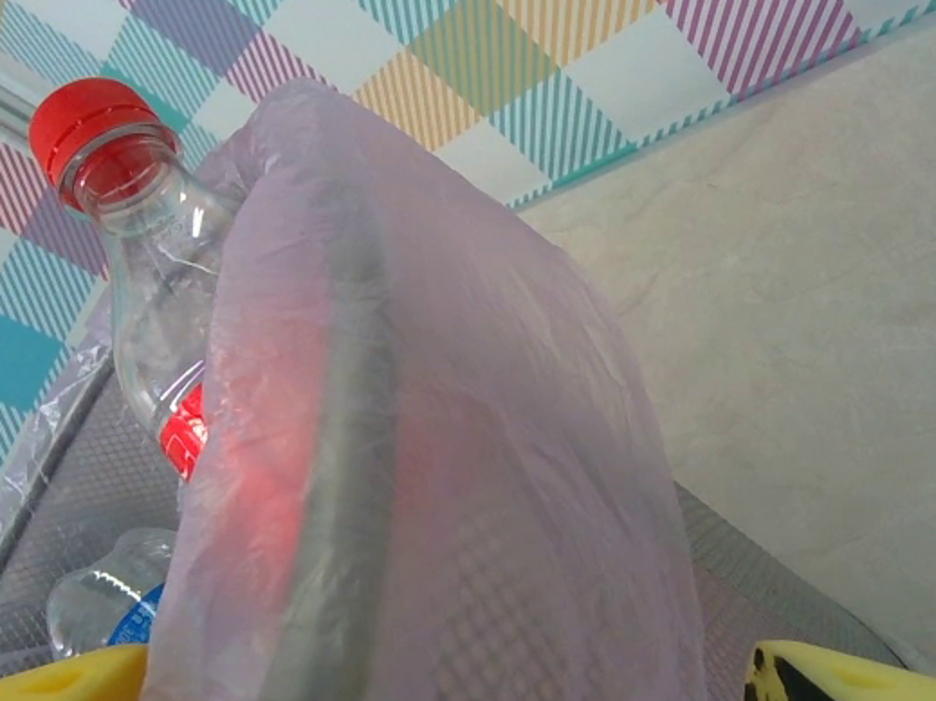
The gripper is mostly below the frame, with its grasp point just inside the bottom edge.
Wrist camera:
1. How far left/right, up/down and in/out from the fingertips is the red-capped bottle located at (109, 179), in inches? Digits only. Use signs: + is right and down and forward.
(-2.9, -2.0, 3.6)
